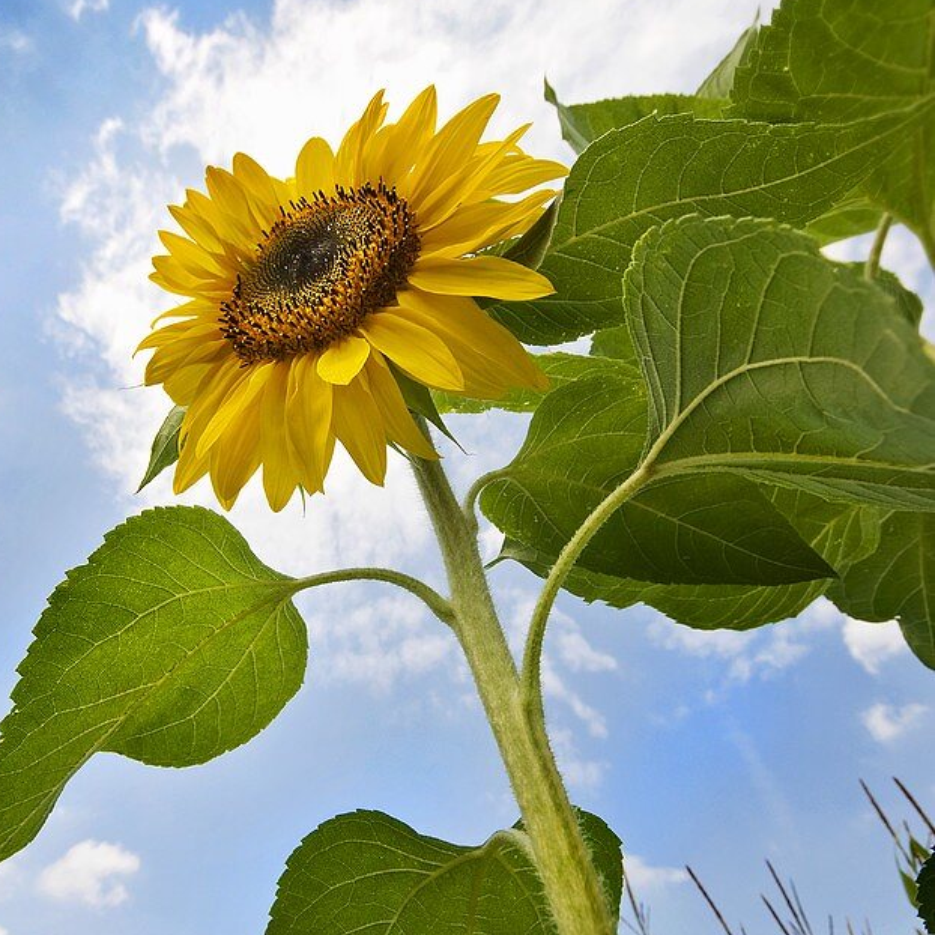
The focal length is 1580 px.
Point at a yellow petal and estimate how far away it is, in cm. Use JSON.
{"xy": [481, 280], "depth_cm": 71.6}
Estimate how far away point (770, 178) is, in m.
0.650
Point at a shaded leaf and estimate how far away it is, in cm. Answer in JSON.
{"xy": [681, 188], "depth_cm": 66.6}
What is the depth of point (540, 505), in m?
0.772
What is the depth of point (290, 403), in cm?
74.7
